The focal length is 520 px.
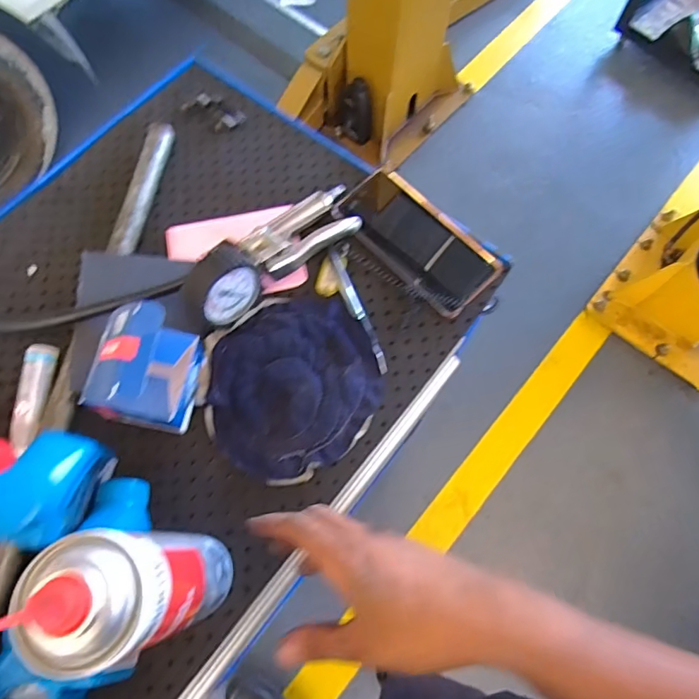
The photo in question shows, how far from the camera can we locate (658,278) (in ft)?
4.697

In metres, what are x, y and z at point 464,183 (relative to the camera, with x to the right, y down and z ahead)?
(0.390, -0.565, 1.755)

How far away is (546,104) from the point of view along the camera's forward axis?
69.57 inches

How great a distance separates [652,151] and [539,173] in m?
0.337

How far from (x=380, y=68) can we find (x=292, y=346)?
4.094ft

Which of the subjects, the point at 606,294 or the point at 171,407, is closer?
the point at 171,407

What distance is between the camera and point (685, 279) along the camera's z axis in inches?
54.65

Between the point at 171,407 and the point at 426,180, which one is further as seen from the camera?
the point at 426,180

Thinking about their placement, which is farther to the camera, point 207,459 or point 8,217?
point 8,217

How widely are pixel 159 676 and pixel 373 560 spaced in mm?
220

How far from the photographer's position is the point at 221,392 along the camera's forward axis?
0.472m

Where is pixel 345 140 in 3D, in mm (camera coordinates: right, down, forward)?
(-12, -673, 1662)

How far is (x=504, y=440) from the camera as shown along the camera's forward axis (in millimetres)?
1404

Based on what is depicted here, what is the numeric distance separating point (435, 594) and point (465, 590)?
1.8 cm

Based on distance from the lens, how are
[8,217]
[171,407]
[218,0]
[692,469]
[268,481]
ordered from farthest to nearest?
1. [218,0]
2. [692,469]
3. [8,217]
4. [268,481]
5. [171,407]

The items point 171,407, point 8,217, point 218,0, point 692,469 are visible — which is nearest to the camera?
point 171,407

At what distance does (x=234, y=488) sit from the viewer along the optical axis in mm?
461

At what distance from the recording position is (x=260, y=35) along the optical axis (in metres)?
1.923

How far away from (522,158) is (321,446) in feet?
5.199

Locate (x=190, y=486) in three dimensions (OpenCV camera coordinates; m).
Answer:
(-0.141, 0.122, 0.459)

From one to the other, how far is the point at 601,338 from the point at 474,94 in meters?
0.920

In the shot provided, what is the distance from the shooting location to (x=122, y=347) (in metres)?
0.357

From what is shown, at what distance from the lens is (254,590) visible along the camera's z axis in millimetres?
433
